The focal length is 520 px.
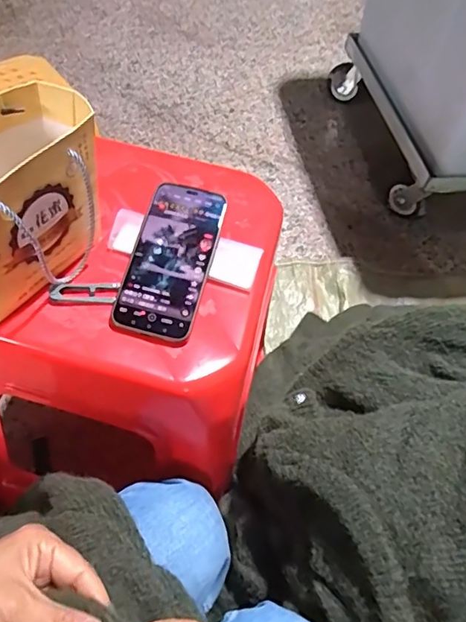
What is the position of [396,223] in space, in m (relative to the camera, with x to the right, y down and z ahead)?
(0.382, -0.210, 1.276)

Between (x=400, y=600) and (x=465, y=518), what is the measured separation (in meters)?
0.097

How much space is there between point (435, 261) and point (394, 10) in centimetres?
56.6

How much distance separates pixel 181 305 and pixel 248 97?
3.790 feet

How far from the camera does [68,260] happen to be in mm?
481

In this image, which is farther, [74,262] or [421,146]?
[421,146]

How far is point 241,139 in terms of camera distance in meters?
1.365

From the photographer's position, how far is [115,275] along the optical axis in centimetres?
50.7

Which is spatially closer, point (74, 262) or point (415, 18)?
point (74, 262)

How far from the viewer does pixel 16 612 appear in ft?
0.937

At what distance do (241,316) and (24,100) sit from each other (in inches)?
10.72

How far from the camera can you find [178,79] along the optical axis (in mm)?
1469

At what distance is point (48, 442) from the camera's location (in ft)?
2.833

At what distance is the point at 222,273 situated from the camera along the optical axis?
504 mm

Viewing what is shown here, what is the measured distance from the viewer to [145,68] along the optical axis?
1.463 meters

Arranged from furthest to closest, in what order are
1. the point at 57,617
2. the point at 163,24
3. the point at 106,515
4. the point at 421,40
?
the point at 163,24 > the point at 421,40 > the point at 106,515 > the point at 57,617

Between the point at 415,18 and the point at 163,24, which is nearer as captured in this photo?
the point at 415,18

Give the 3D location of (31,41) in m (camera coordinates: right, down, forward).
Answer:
(-0.594, -0.795, 1.453)

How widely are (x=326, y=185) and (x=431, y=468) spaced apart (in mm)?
928

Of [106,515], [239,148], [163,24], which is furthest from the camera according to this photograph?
[163,24]

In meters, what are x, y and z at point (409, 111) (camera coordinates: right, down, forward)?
(0.380, -0.437, 1.171)

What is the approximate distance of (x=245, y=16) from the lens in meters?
1.673

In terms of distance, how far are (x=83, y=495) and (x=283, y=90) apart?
133.9 cm
